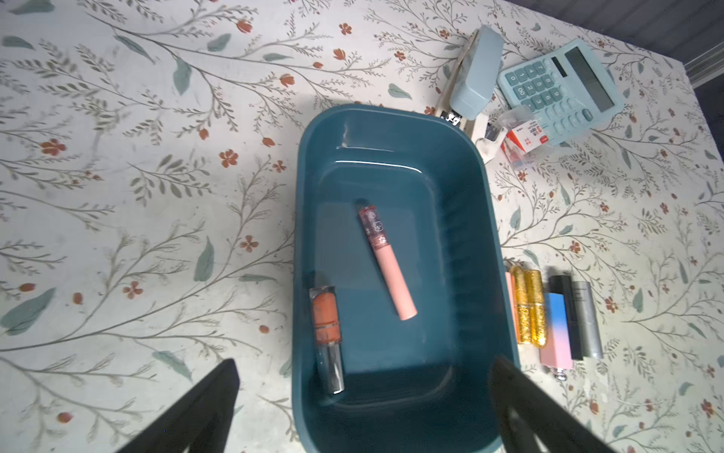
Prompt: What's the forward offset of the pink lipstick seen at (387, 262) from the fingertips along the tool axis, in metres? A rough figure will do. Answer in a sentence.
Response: For the fingertips to be even with the pink lipstick seen at (387, 262), the arm must advance 0.13 metres.

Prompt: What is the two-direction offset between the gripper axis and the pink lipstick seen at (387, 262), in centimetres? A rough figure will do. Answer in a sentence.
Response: Aligning the claw with the pink lipstick seen at (387, 262) in the gripper's frame takes 2 centimetres to the right and 4 centimetres down.

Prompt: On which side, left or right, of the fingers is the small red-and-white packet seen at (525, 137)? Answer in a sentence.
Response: For alignment with the small red-and-white packet seen at (525, 137), the direction of travel is right.

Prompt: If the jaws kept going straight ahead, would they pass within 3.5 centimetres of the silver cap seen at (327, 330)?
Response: no

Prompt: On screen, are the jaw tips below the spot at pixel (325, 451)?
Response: No.

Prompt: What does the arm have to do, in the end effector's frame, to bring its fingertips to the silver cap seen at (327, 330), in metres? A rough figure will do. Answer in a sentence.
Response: In the end effector's own frame, reaching the silver cap seen at (327, 330) takes a move of 0.03 metres to the left, 0.07 metres down and 0.08 metres forward.

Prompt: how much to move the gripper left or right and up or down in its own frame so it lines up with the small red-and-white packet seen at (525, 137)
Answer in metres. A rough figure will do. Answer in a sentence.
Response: To center the small red-and-white packet seen at (525, 137) on the tool axis, the gripper moves 0.20 metres to the right and 0.04 metres up.

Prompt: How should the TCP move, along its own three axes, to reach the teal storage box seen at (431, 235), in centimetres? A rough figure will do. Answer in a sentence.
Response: In the tool frame, the offset from the fingertips to the teal storage box seen at (431, 235) is 7 centimetres to the right, 4 centimetres down and 17 centimetres forward.

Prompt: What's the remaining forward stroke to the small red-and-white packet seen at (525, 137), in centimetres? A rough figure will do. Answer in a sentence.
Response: The small red-and-white packet seen at (525, 137) lies ahead of the gripper tips, along the gripper axis, by 26 centimetres.

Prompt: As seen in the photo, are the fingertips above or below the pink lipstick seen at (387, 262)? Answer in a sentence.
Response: In the photo, the fingertips are below the pink lipstick seen at (387, 262).

